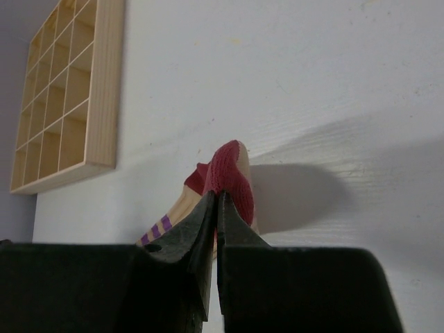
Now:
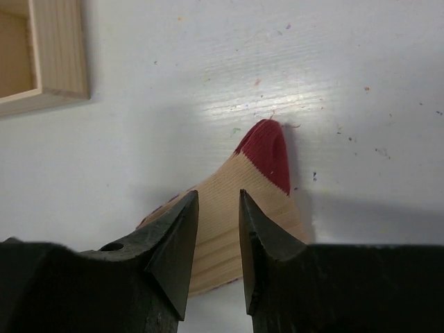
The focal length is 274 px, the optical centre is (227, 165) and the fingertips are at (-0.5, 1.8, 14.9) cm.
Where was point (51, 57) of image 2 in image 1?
[94, 143]
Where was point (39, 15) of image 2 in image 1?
[92, 117]
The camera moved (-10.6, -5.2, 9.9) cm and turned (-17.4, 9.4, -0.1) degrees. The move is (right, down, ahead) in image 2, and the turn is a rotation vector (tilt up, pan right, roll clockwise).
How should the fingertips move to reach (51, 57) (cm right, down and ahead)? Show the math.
In image 1: (94, 143)
Lens distortion: small
Corrected for the turn = (94, 143) rotated by (17.4, -9.4, 0.1) degrees = (19, 46)
Parallax in x = 19 - 51 = -32 px
Pixels from centre = 19 - 227 = -208 px
Depth = (focal length * move right - pixels from centre * move ahead) / parallax = (274 * (-10.6) - (-208) * 9.9) / (-32) = (-2904.4 - (-2059.2)) / (-32) = -845.2 / (-32) = 26.4 cm
Right of the camera ≈ -17.2 cm
Down from the camera ≈ -10.5 cm
From the fingertips = (right, down, depth) - fingertips = (-17.2, -10.5, 26.4) - (-0.5, 1.8, 14.9) = (-16.7, -12.3, 11.5) cm
Between the fingers? no
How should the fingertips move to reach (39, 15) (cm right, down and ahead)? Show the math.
In image 1: (92, 117)
Lens distortion: small
Corrected for the turn = (92, 117) rotated by (17.4, -9.4, 0.1) degrees = (10, 11)
Parallax in x = 10 - 39 = -29 px
Pixels from centre = 10 - 227 = -217 px
Depth = (focal length * move right - pixels from centre * move ahead) / parallax = (274 * (-10.6) - (-217) * 9.9) / (-29) = (-2904.4 - (-2148.3)) / (-29) = -756.1 / (-29) = 26.1 cm
Right of the camera ≈ -18.1 cm
Down from the camera ≈ -14.4 cm
From the fingertips = (right, down, depth) - fingertips = (-18.1, -14.4, 26.1) - (-0.5, 1.8, 14.9) = (-17.6, -16.2, 11.2) cm
Between the fingers? no
